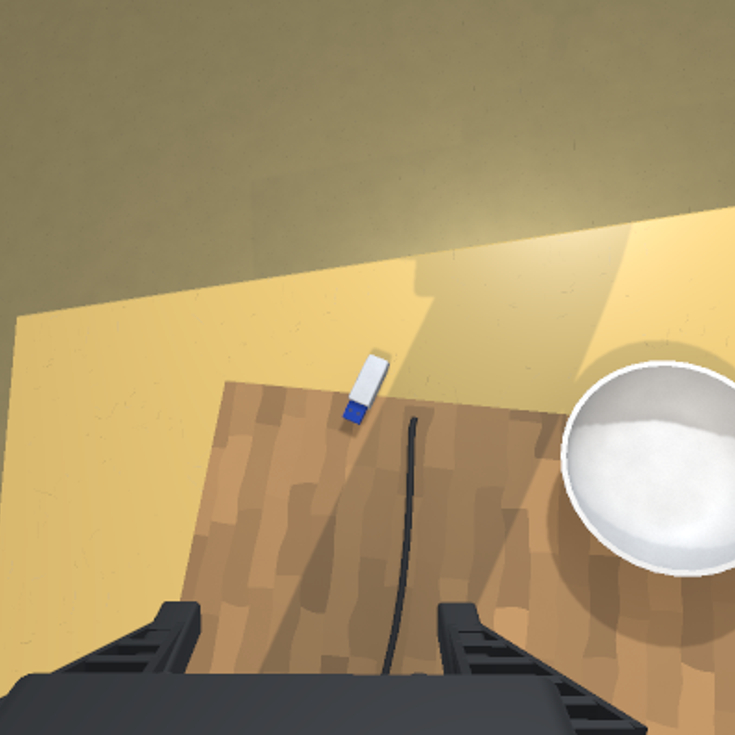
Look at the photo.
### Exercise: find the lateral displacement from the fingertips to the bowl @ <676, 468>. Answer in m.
right: 0.185

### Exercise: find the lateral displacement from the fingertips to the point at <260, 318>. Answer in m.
left: 0.063

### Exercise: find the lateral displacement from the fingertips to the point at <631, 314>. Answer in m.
right: 0.174

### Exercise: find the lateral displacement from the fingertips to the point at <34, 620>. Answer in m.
left: 0.197

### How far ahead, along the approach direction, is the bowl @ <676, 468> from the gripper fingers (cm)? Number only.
22.9

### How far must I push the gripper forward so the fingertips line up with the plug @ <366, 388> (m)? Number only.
0.273

